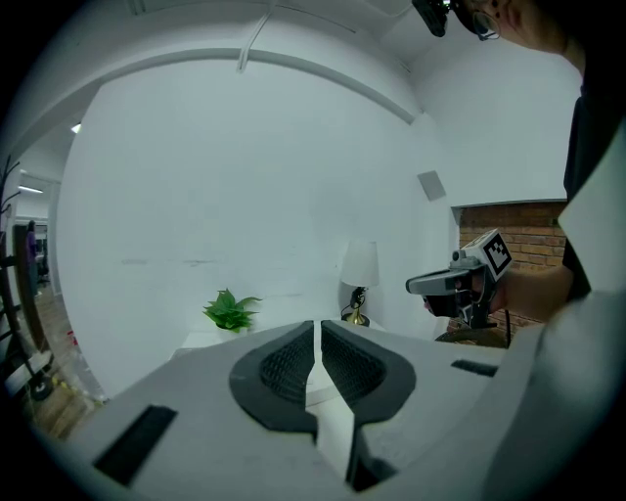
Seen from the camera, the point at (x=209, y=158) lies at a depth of 0.453 m.
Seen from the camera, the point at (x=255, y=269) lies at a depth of 0.554 m.
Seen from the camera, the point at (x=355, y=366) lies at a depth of 0.067 m.
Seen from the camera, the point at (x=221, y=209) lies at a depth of 0.492 m.
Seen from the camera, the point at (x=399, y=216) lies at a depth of 0.833 m.
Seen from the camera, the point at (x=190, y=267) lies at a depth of 0.460 m.
